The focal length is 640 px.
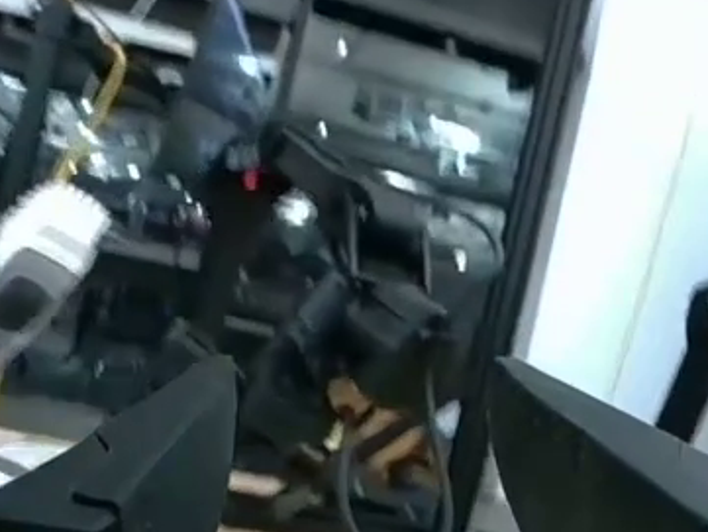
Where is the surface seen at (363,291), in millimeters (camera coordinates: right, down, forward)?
(5, 17, 428)

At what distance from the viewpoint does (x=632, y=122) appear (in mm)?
2377

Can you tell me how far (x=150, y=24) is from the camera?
2322mm

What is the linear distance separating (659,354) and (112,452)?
2.645 meters

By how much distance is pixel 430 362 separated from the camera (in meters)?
0.426

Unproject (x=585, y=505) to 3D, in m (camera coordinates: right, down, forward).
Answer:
(0.027, 0.028, 0.077)

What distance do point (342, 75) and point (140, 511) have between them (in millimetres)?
2715

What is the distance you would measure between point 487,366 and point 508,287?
0.104 m

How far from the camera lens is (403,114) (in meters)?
2.710

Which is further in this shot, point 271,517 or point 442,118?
point 442,118

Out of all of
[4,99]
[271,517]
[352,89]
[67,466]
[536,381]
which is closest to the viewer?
[67,466]

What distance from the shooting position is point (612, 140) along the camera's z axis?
93.17 inches

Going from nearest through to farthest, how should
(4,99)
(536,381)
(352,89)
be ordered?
(536,381), (4,99), (352,89)

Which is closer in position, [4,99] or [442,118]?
[4,99]

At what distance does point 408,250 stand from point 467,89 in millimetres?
2458

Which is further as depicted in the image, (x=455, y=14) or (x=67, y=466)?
(x=455, y=14)

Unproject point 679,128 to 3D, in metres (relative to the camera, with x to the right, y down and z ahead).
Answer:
(1.171, -0.498, 2.414)

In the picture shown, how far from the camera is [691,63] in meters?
2.409

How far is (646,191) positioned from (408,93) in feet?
3.259

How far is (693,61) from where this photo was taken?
2.410 meters

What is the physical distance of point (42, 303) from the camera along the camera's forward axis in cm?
34.3

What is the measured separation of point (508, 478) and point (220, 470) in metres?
0.042

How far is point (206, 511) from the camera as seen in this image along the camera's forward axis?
0.270 ft
